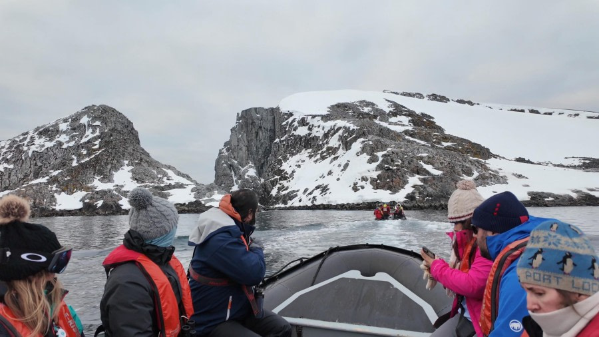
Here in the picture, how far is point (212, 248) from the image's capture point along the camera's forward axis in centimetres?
278

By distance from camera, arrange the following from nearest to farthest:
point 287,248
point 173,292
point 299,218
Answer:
point 173,292
point 287,248
point 299,218

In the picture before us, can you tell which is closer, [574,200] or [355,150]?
[574,200]

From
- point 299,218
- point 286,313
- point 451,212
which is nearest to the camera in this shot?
point 451,212

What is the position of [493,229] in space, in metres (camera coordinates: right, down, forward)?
(1.36, 0.43, 2.25)

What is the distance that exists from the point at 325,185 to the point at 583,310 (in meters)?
70.6

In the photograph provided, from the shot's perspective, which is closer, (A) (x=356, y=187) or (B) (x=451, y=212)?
(B) (x=451, y=212)

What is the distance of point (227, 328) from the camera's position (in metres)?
3.01

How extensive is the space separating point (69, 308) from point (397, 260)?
471 cm

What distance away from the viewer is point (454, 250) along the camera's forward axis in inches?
119

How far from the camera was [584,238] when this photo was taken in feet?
4.33

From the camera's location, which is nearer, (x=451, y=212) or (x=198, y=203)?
(x=451, y=212)

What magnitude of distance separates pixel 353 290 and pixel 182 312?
11.1ft

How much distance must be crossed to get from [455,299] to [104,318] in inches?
117

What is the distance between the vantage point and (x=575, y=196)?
54.2 m

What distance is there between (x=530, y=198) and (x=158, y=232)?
219 ft

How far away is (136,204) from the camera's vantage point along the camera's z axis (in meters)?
2.45

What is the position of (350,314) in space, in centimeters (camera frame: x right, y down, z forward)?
(78, 223, 488)

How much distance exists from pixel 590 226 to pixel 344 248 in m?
26.3

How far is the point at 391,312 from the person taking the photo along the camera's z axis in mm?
4773

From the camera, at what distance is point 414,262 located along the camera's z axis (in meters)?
5.31

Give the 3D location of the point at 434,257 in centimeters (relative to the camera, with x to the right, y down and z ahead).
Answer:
(131, 87, 312)

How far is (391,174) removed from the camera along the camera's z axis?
208 ft
